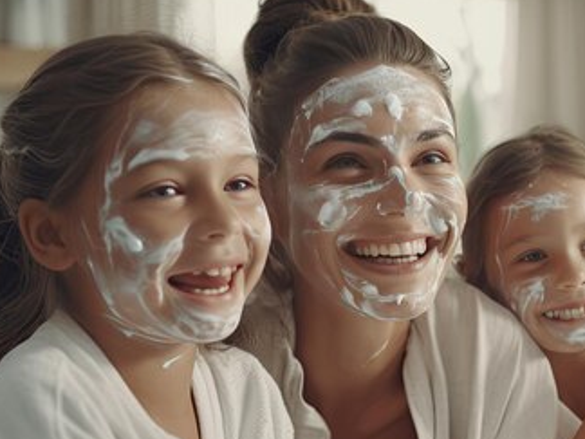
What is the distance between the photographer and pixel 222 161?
2.49 feet

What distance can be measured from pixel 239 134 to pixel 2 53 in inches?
94.4

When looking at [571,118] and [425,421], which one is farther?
[571,118]

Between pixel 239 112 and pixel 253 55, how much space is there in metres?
0.25

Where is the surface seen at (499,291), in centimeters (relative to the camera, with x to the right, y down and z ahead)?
(17, 6, 99)

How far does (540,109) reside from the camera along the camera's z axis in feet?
13.5

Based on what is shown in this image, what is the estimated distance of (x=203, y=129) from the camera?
29.8 inches

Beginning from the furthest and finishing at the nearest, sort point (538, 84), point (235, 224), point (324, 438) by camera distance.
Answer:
point (538, 84), point (324, 438), point (235, 224)

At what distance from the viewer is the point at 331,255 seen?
0.87 metres

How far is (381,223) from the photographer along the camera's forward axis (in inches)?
33.5

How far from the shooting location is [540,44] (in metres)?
4.10

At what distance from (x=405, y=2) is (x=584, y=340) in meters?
3.13

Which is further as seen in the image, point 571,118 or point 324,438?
point 571,118

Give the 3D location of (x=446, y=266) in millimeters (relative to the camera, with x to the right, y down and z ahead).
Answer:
(110, 34, 880)

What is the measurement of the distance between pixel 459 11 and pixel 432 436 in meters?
3.29

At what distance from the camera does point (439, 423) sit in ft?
2.96

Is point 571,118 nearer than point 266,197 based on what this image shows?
No

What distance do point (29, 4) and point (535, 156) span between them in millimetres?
2371

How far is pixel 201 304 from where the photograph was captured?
749 millimetres

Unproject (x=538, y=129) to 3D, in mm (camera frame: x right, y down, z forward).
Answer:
(215, -79, 1070)

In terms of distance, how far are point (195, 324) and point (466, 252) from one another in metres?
0.37

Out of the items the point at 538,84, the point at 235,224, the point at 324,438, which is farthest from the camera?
the point at 538,84

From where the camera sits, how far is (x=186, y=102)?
0.76 metres
